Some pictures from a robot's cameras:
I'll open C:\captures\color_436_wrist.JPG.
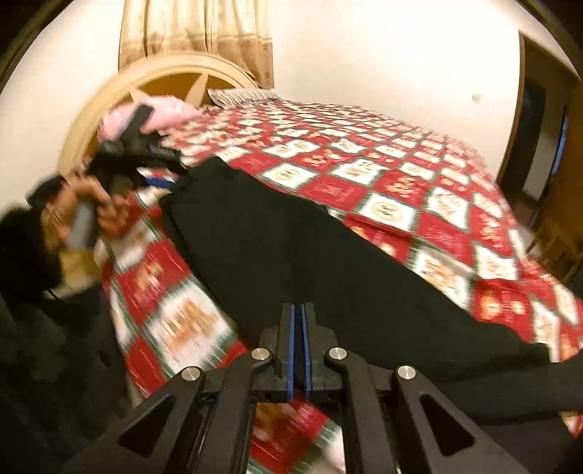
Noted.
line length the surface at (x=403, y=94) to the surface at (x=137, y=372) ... 233cm
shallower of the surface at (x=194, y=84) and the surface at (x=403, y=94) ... the surface at (x=194, y=84)
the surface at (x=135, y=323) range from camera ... 17cm
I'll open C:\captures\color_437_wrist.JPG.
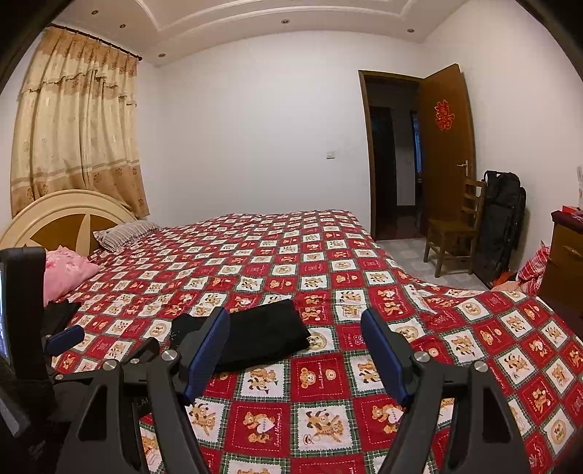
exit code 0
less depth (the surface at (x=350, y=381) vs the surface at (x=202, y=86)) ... the surface at (x=350, y=381)
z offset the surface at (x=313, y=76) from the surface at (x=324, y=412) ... 153cm
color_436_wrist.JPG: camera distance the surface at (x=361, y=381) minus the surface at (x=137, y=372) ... -8cm
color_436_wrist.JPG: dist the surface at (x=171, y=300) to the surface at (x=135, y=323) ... 5cm
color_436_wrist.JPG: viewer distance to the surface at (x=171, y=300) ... 19cm
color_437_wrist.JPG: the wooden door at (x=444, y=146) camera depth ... 166cm
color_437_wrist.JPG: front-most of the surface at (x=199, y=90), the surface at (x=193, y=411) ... the surface at (x=193, y=411)
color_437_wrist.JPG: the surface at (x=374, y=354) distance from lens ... 9cm
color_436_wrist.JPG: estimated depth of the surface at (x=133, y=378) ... 13cm
